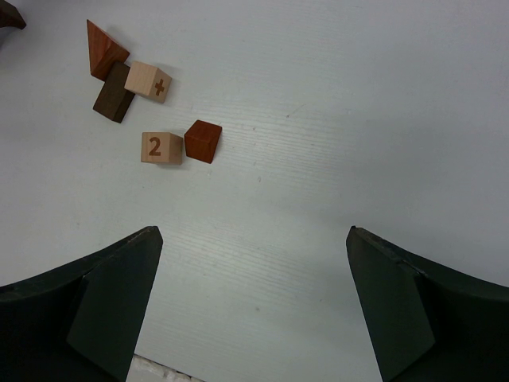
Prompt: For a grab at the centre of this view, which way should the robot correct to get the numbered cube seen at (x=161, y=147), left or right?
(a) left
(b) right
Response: a

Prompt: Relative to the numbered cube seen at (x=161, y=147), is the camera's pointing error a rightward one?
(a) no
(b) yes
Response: b

